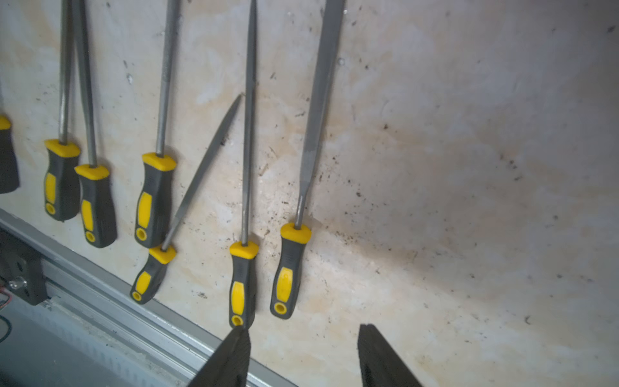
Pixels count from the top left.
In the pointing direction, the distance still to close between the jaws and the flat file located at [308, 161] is 4 cm.
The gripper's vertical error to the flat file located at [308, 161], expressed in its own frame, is 6 cm up.
